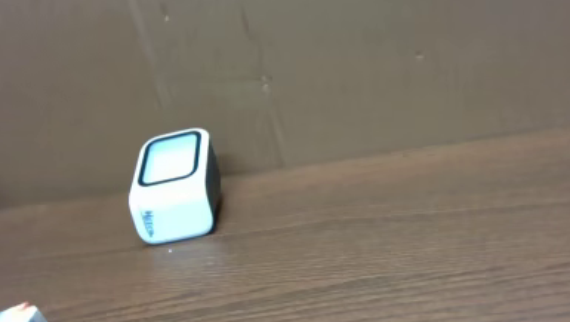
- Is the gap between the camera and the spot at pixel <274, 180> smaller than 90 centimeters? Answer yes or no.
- Yes.
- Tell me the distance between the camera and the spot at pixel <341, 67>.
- Approximately 58.8 centimeters.
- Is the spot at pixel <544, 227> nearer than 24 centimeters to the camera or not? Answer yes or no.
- No.
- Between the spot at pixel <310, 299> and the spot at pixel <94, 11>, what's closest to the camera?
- The spot at pixel <310, 299>.
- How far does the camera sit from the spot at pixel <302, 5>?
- Approximately 56.7 centimeters.
